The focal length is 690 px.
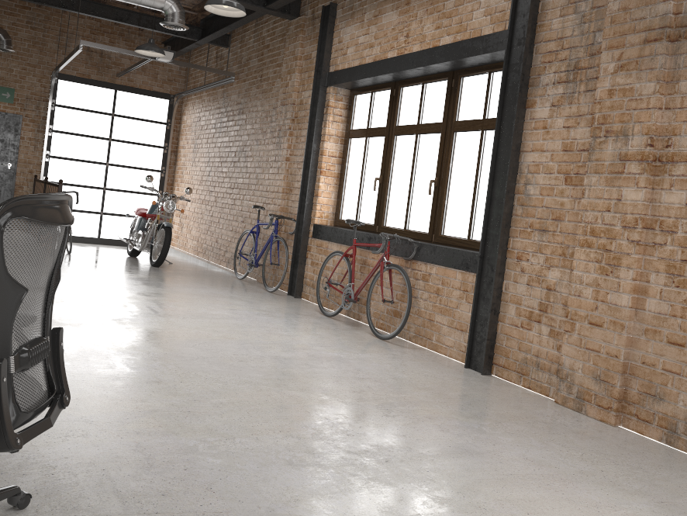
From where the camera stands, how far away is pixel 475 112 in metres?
6.16

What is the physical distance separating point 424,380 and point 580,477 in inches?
66.0

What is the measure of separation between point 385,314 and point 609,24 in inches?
132

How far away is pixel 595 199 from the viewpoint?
4558 mm

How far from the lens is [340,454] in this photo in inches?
128

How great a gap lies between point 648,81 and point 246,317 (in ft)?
13.1

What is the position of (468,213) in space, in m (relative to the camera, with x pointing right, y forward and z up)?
(1.12, 6.16, 0.40)

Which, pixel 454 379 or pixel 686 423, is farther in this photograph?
pixel 454 379

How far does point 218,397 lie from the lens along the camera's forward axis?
3895 millimetres

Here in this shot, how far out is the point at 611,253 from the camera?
4413mm

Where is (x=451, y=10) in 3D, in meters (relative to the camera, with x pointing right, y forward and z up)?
(0.98, 6.12, 2.24)

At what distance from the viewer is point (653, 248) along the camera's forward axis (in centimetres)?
422

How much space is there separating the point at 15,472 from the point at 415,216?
4.82m

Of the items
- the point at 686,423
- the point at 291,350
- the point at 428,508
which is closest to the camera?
the point at 428,508

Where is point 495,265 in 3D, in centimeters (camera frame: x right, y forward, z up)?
(117, 528, -6)

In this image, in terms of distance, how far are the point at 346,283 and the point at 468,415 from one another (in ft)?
11.0

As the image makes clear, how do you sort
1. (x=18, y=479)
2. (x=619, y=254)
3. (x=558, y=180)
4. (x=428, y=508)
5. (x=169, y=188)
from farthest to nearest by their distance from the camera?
(x=169, y=188), (x=558, y=180), (x=619, y=254), (x=428, y=508), (x=18, y=479)

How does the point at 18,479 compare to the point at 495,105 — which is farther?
the point at 495,105

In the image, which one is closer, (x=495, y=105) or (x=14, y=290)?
(x=14, y=290)

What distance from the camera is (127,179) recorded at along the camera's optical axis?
13.3 meters

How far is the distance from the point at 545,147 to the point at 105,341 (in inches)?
137

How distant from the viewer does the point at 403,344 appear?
621cm

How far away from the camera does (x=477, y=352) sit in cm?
546
